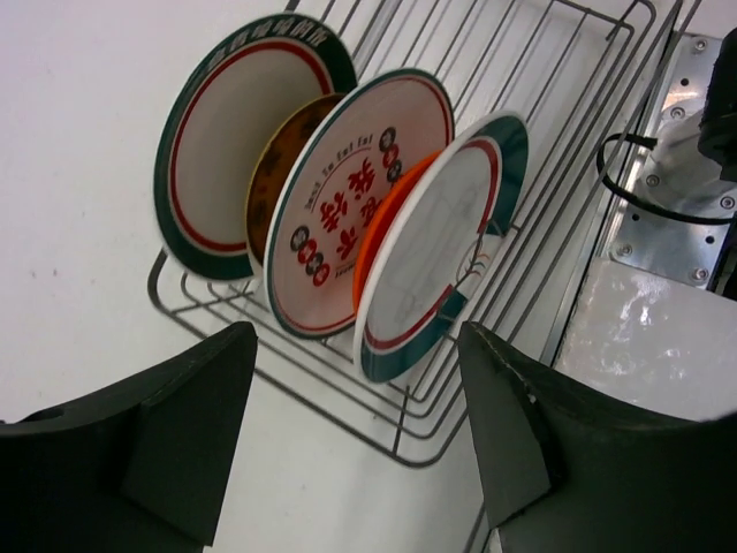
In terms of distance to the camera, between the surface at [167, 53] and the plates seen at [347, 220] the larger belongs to the surface at [167, 53].
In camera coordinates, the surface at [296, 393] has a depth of 42.3 centimeters.
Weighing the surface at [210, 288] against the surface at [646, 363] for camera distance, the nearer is the surface at [646, 363].
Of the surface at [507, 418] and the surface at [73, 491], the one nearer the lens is the surface at [73, 491].
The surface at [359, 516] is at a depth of 41.2 centimeters.
